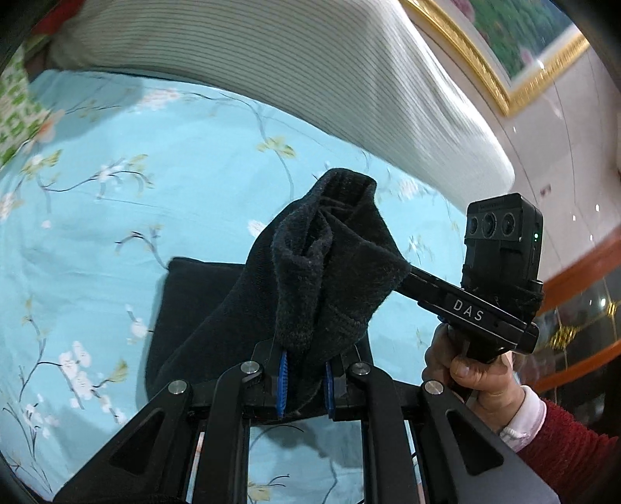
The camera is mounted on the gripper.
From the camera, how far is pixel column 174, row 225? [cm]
about 26.8 cm
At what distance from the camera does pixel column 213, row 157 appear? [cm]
about 31.5 cm
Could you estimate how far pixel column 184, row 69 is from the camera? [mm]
about 301 mm
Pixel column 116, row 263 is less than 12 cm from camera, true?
no
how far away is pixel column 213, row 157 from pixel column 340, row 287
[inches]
about 12.4 in
